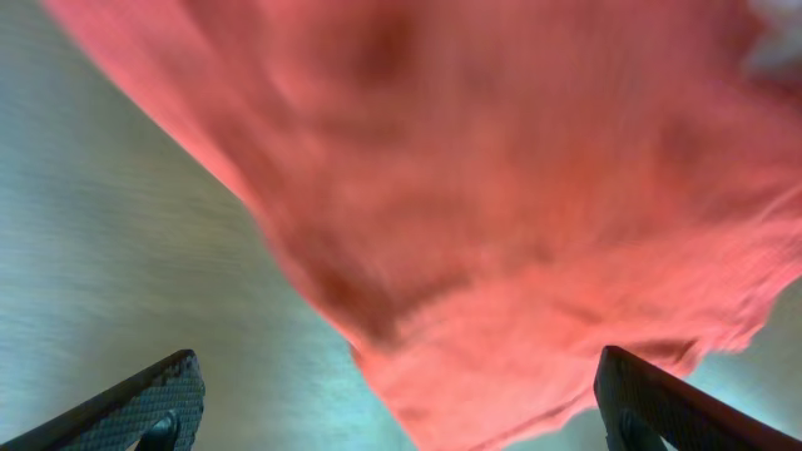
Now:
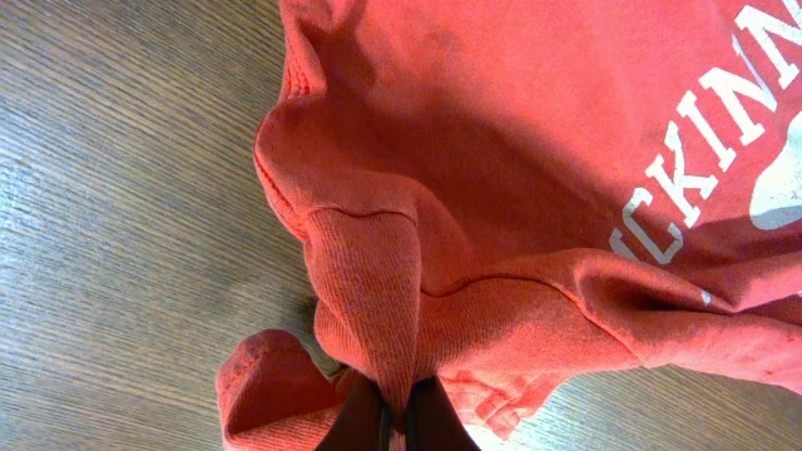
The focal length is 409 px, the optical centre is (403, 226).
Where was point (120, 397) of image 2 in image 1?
out of view
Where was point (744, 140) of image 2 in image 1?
out of view
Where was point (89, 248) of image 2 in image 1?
out of view
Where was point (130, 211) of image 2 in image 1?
out of view
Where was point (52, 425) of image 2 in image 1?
out of view
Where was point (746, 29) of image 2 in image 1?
out of view
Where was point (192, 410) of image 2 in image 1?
out of view
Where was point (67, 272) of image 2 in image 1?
out of view
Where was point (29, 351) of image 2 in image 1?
out of view
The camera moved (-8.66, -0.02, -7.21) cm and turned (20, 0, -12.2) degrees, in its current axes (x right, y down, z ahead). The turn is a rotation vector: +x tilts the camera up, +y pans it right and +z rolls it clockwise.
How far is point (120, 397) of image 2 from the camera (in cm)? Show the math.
Match in image 1: out of view, so can't triangulate
Depth ≈ 16.5 cm
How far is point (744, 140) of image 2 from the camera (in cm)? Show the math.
Match in image 1: out of view, so can't triangulate
Depth ≈ 17.3 cm
